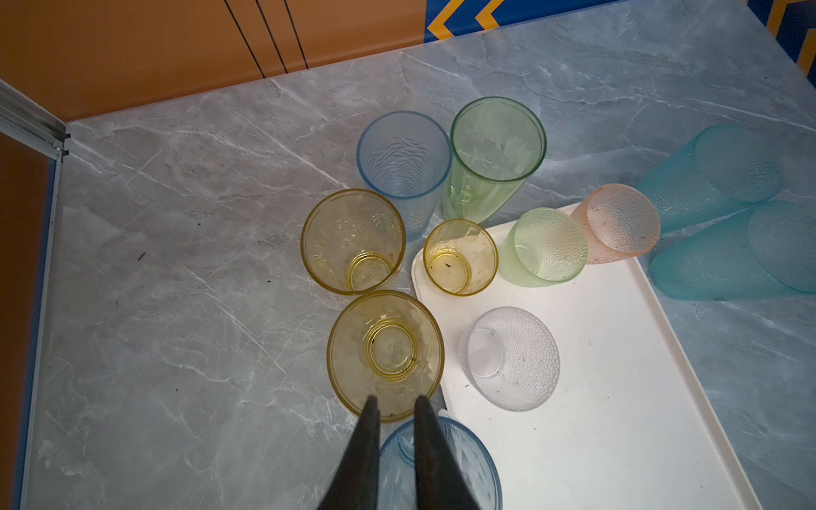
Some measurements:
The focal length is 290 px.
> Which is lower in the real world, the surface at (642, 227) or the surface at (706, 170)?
surface at (642, 227)
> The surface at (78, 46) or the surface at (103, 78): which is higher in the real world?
surface at (78, 46)
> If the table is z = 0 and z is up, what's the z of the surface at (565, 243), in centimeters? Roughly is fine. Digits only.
8
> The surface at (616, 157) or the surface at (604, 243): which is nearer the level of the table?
surface at (616, 157)
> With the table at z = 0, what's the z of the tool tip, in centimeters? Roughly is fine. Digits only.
25
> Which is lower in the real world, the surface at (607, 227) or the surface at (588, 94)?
surface at (588, 94)
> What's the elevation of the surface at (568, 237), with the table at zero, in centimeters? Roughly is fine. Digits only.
8
